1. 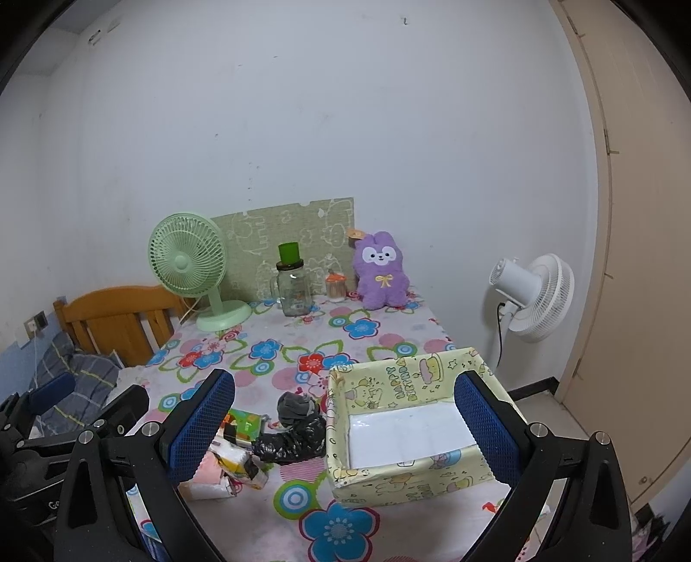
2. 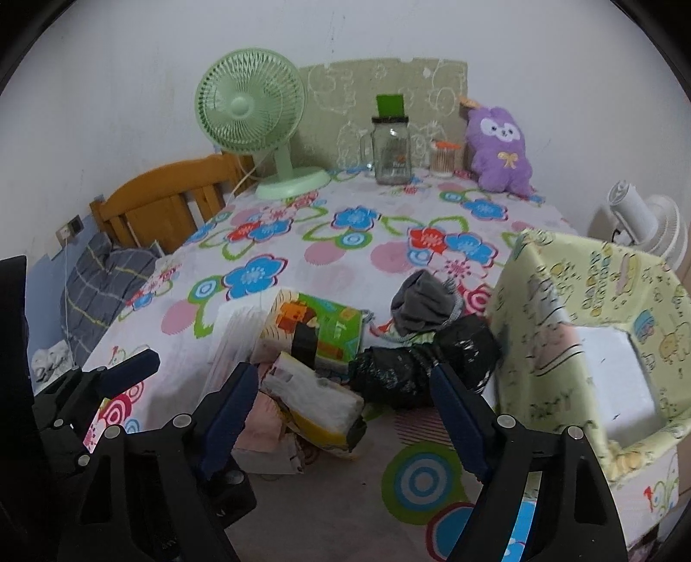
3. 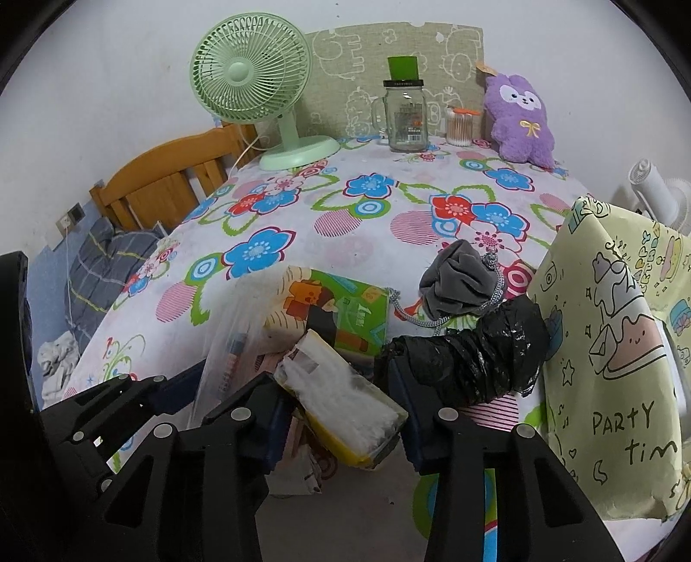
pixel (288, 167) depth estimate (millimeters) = 451
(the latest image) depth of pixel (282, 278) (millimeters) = 169
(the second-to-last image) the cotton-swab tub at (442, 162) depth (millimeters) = 489
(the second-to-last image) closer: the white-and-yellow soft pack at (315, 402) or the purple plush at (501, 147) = white-and-yellow soft pack
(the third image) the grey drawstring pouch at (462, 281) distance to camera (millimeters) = 149
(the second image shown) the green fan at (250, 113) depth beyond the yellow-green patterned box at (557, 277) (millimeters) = 201
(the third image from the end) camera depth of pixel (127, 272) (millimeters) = 752
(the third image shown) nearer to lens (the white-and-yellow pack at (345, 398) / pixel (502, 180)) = white-and-yellow pack at (345, 398)
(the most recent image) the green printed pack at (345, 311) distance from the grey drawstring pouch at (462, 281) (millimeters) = 73
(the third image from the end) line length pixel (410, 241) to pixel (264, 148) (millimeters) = 515
